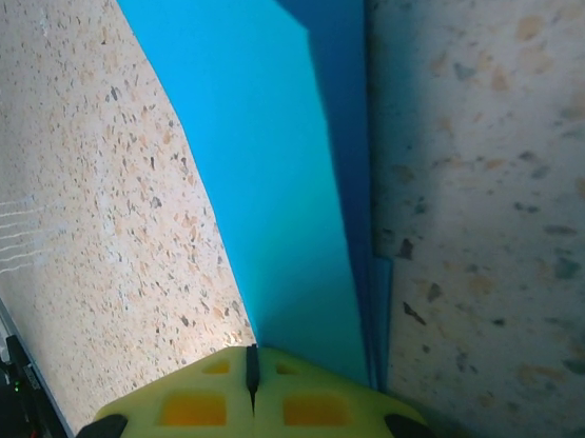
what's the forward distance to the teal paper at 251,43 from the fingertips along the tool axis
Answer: 0.8 cm.
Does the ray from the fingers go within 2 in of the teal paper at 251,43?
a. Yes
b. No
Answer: b.
